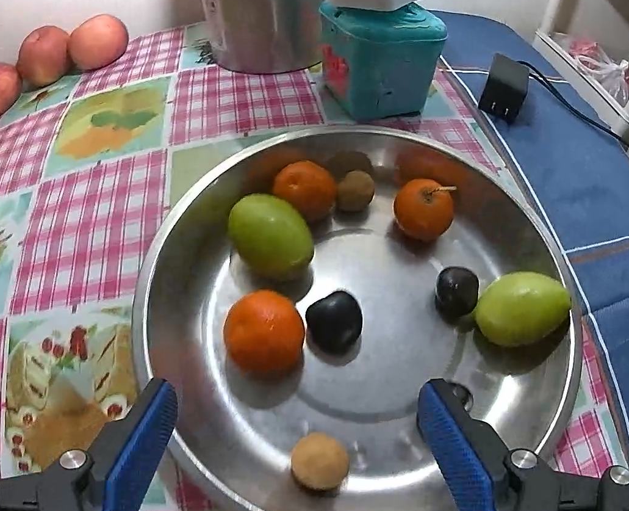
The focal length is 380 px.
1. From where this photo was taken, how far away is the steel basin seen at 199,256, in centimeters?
Roughly 20.4 cm.
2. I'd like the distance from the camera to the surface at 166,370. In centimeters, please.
Roughly 16.0 cm.
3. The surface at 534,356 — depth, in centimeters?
Roughly 17.6 cm.
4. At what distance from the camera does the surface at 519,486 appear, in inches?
Roughly 2.3 in.
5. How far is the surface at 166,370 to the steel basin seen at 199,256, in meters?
Roughly 0.069 m.
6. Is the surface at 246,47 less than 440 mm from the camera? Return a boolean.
True
